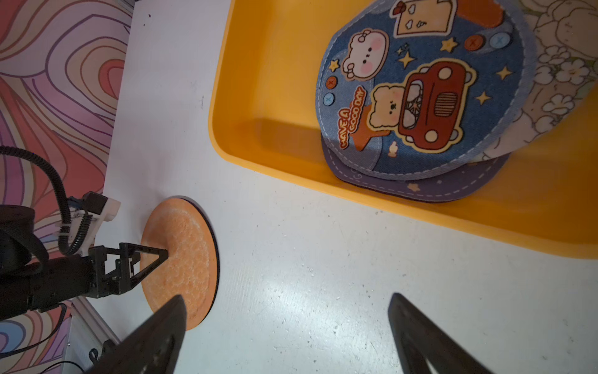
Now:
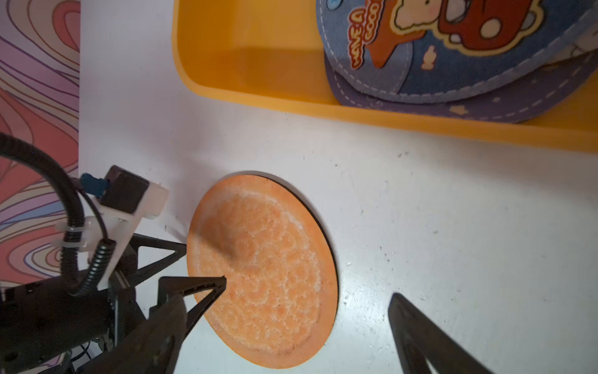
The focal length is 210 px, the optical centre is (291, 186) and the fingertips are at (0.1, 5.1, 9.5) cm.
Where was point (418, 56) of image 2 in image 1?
[385, 147]
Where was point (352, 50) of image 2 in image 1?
[340, 135]
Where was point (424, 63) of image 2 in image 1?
[389, 152]
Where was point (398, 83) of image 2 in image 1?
[372, 163]
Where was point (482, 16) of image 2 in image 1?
[425, 127]
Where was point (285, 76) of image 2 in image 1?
[291, 145]
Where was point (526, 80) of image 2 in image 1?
[458, 171]
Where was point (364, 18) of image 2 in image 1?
[349, 115]
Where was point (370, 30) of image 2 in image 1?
[353, 124]
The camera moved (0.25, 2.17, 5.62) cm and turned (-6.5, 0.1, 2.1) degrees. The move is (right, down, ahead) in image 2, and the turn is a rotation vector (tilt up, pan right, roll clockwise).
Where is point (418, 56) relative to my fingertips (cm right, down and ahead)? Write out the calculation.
Same point in image 1: (385, 147)
Lens distortion: small, but non-square pixels can throw off triangulation
Depth: about 14.7 cm
Right of the camera: about 8.9 cm
Down from the camera: about -8.5 cm
Offset = (right, down, depth) - fingertips = (8.9, -8.5, 14.7) - (0.1, 5.1, 9.5) = (8.8, -13.6, 5.2) cm
Would the fingertips close on that exact spot? no
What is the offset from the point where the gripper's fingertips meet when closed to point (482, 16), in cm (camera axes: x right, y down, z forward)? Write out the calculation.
Same point in image 1: (425, 127)
Lens distortion: small
Without the rotation = (425, 127) rotated by (6.5, -0.1, -2.1) degrees = (427, 95)
Shift in y = 95 - 16 = 79 px
Pixels from centre = 95 - 186 = -91 px
Depth = (focal length * move down - pixels from centre * move ahead) / shift = (210 * 2.17 - (-91) * 5.62) / 79 = (455.7 - (-511.42)) / 79 = 967.12 / 79 = 12.2 cm
Right of the camera: about 11.1 cm
Down from the camera: about -9.2 cm
Offset = (right, down, depth) - fingertips = (11.1, -9.2, 12.2) - (0.1, 5.1, 9.5) = (11.0, -14.3, 2.7) cm
Would the fingertips close on that exact spot? no
